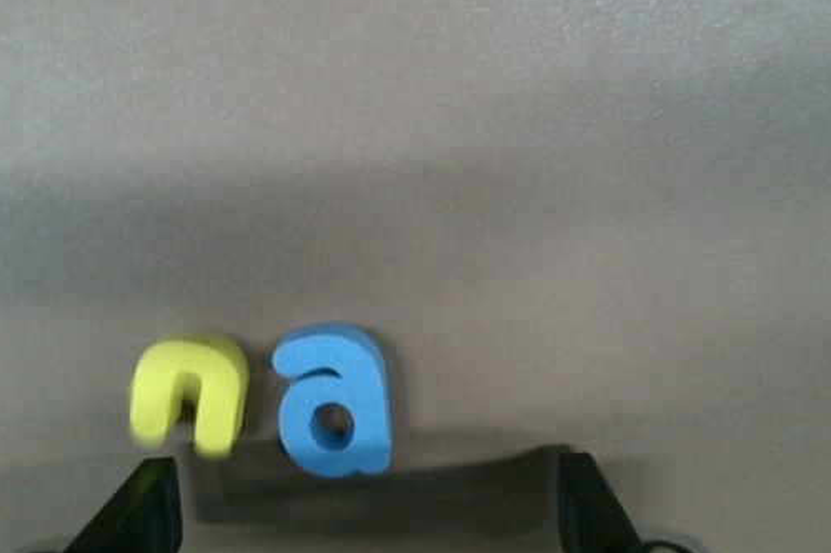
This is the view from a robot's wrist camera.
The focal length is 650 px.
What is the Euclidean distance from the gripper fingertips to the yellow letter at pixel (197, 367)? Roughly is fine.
~5 cm.
